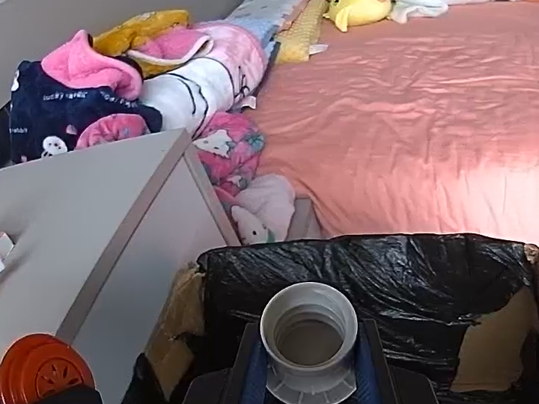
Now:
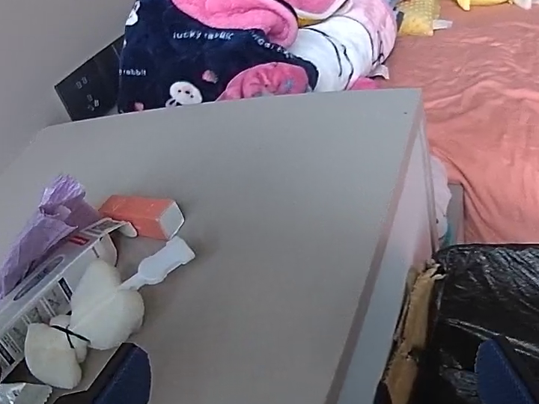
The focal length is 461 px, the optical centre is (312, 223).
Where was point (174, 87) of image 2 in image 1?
[46, 141]
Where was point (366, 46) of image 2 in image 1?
[225, 82]
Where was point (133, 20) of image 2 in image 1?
[15, 87]
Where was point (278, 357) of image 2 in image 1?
[34, 324]
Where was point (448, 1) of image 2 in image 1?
[328, 24]
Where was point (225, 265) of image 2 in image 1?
[25, 272]
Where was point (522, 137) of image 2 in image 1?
[366, 148]
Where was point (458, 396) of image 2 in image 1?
hidden
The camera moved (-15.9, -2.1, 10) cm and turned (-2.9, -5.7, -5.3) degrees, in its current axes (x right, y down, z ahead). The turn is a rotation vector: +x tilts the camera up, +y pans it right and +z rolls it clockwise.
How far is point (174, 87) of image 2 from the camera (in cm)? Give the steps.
Match in image 1: (46, 141)
Lens distortion: too large to triangulate
Depth by eye ≈ 55.8 cm
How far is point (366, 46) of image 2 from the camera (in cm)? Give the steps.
Match in image 1: (225, 82)
Lens distortion: too large to triangulate
Depth by eye ≈ 80.4 cm
